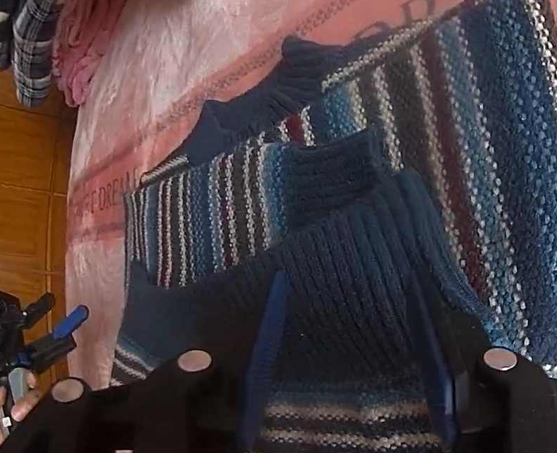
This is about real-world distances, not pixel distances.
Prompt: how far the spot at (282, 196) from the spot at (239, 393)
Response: 203 millimetres

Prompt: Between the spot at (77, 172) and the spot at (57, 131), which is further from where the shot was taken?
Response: the spot at (57, 131)

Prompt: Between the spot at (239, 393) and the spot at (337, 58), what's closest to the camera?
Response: the spot at (239, 393)

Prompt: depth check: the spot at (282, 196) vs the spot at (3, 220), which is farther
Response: the spot at (3, 220)

